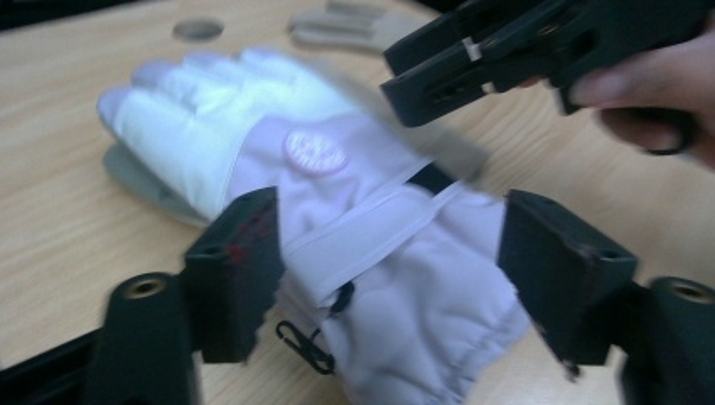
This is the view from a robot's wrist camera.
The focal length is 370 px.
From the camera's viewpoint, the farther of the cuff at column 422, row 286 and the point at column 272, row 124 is the point at column 272, row 124.
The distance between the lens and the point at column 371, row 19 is three hundred eighty-two millimetres.
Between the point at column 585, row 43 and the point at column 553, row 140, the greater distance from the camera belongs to the point at column 553, row 140.
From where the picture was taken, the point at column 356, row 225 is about one hundred forty-six millimetres away.
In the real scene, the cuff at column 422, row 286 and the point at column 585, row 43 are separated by one hundred millimetres, point to point.
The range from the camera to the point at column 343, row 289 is one hundred thirty-four millimetres.
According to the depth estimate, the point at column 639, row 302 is sixty-five millimetres from the camera.
